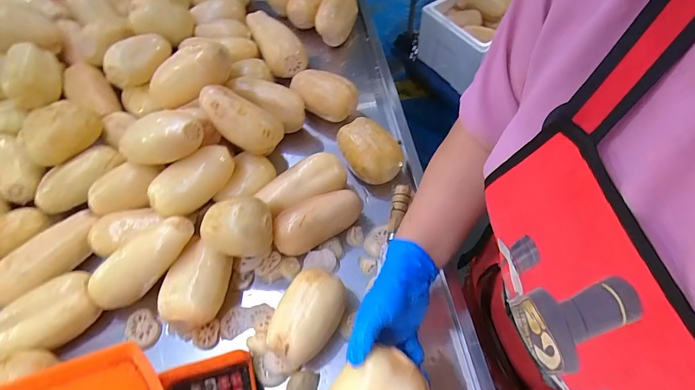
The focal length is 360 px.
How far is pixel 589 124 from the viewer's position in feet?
0.71

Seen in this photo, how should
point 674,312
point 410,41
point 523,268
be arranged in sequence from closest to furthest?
point 674,312 < point 523,268 < point 410,41

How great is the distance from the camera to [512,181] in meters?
0.27

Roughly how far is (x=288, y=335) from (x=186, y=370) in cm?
12.3

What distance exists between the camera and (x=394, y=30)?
2268mm

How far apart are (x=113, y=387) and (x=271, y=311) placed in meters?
0.20

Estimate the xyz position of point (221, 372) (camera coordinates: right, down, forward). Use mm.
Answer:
(-155, 218, 439)

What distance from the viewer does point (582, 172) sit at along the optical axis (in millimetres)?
220

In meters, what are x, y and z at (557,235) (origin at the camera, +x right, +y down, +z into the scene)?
(0.139, 0.027, 0.237)

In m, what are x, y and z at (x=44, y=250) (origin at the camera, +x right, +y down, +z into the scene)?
(-0.468, 0.086, 0.554)

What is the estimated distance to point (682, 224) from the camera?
0.571ft

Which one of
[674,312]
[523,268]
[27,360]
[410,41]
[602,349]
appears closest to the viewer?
[674,312]

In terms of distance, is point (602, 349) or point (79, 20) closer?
point (602, 349)

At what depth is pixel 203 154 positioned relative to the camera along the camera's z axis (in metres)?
0.52

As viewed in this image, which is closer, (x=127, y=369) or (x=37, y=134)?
(x=127, y=369)

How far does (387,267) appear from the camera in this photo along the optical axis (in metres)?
0.40

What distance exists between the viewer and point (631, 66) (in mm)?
195

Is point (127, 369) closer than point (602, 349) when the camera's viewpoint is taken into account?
No

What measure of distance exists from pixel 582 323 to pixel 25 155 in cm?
77.9

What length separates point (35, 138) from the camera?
57.4 centimetres

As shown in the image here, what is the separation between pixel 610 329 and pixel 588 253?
43mm

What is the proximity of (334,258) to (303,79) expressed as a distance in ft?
1.16

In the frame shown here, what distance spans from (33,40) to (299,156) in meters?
0.61
